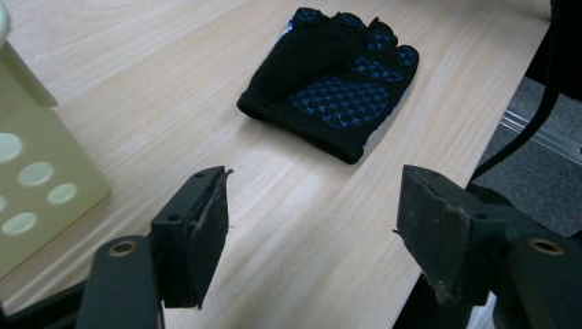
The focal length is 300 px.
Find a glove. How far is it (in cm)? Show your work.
Position in the image: (332, 78)
Edges: (278, 44), (386, 116)
Apparent span = sqrt((386 - 278)^2 + (116 - 44)^2) = 130 px
Real span: about 7.4 cm
Depth = focal length * real span / apparent span = 300 * 7.4 / 130 = 17.1 cm
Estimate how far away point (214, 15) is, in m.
0.209
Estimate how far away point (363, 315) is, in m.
0.117
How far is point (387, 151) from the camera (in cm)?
16.0
